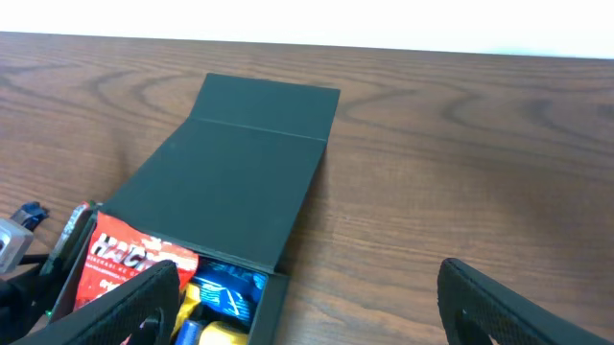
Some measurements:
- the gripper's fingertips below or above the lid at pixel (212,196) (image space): below
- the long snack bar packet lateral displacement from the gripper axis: 18 cm to the left
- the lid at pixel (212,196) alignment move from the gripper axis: 10 cm to the left, 9 cm down
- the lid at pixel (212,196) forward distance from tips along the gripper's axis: 22 cm
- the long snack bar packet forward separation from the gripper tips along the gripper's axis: 17 cm
